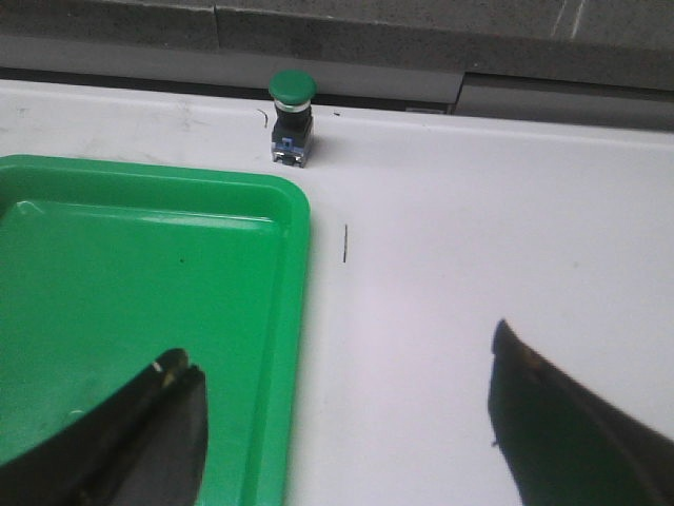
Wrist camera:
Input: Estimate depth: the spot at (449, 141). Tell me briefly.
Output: Roughly 19.6 in from the viewpoint.
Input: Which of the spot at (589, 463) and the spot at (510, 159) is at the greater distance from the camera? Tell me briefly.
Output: The spot at (510, 159), I'd say.
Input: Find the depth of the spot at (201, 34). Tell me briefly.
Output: Estimated at 17.7 in.
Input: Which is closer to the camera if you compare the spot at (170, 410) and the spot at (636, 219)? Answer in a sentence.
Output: I'd say the spot at (170, 410).
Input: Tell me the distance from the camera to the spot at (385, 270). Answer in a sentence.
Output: It's roughly 15.9 in from the lens.
